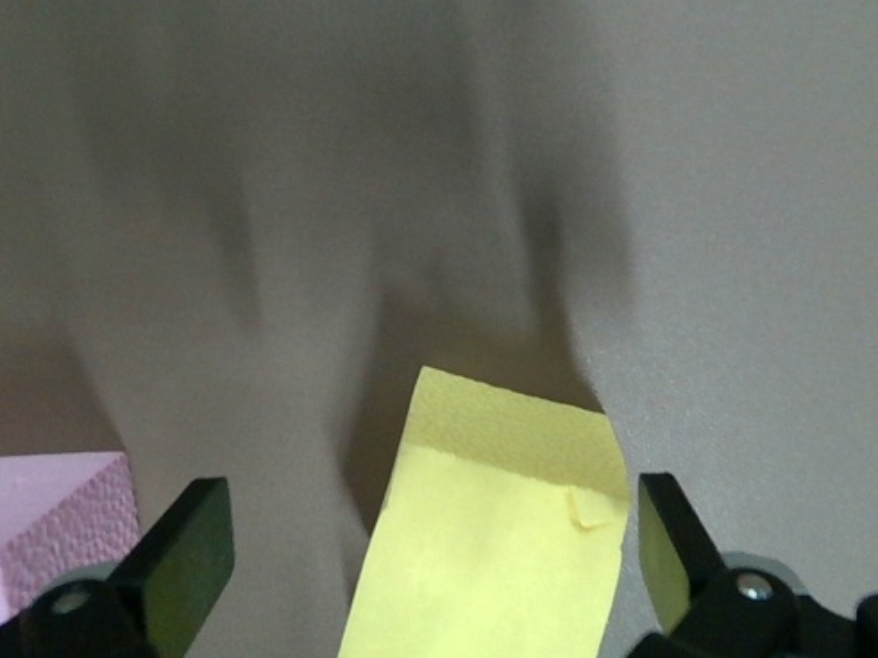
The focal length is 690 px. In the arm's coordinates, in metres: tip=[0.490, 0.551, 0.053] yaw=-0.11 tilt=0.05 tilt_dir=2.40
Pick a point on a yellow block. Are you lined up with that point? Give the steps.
Yellow block: at (496, 544)
Where the gripper would land: (436, 485)
Offset right in the picture ≈ 0.014 m
Offset up in the picture ≈ -0.012 m
Picture right, in the arm's axes = (cos(yaw), sin(yaw)) = (cos(-0.11), sin(-0.11)) = (0.994, -0.110)
Picture up, in the arm's axes = (-sin(yaw), cos(yaw)) = (0.110, 0.994)
Move = offset right · picture right + offset up · picture up = 0.014 · (0.994, -0.110) + (-0.012) · (0.110, 0.994) = (0.013, -0.013) m
Goal = tip + move = (0.490, 0.551) + (0.013, -0.013) = (0.503, 0.538) m
Length of the move = √(0.013² + (-0.013)²) = 0.018 m
Lined up (within 0.02 m)? 0.018 < 0.02, so yes
